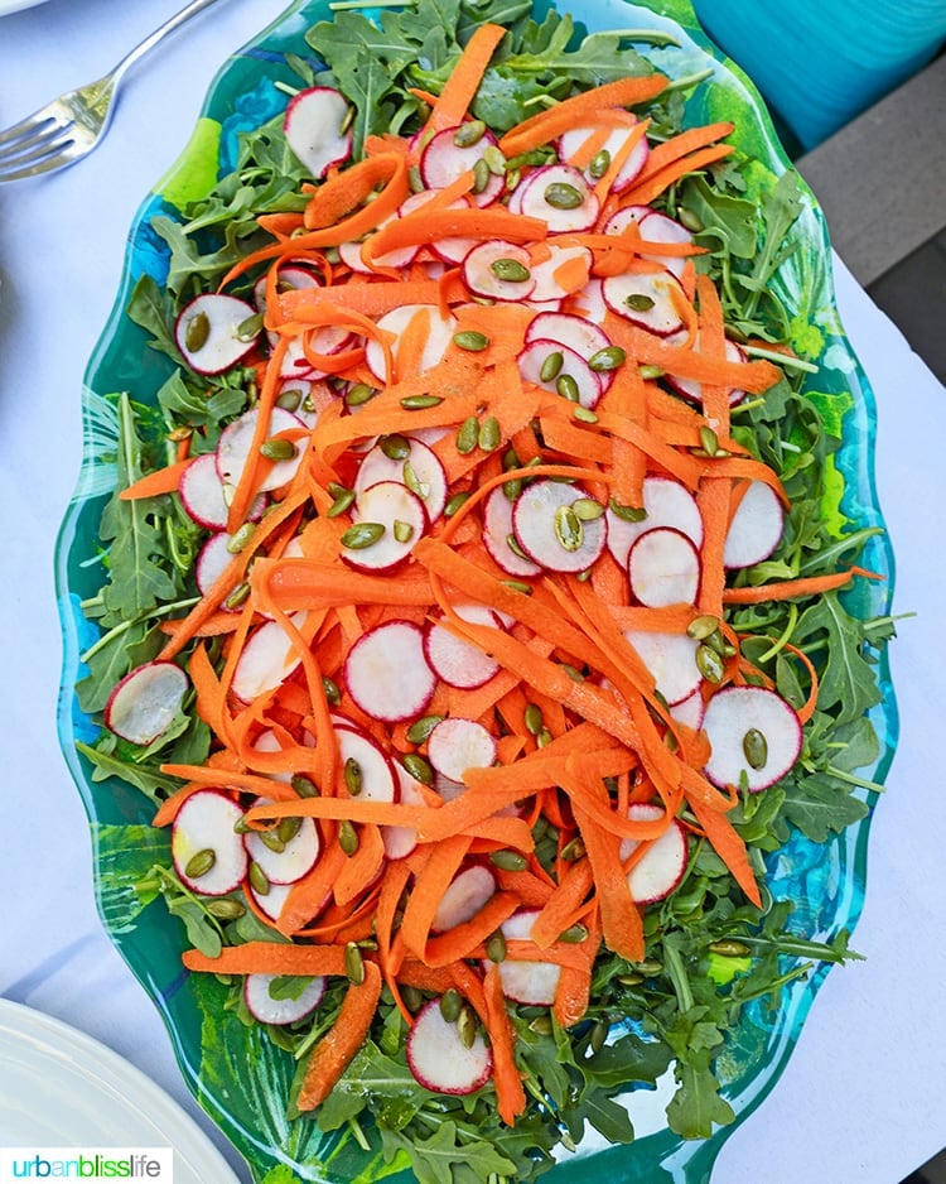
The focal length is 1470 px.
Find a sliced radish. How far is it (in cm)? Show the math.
Location: (751, 737)
Opposite edges: (748, 687), (753, 792)
Size in pixels = sqrt((753 - 748)^2 + (792 - 687)^2) = 105 px
Actual size: about 3.4 cm
Distance = focal length * actual size / size in pixels = 1470 * 3.4 / 105 = 47.6 cm
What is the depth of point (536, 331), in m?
0.475
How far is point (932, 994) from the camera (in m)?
0.544
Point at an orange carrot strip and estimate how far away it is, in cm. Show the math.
Location: (341, 1039)
Opposite edges: (303, 1111), (379, 970)
Size in pixels = sqrt((379 - 303)^2 + (1111 - 970)^2) = 160 px
Actual size: about 5.2 cm
Distance = focal length * actual size / size in pixels = 1470 * 5.2 / 160 = 47.8 cm
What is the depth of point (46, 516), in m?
0.559
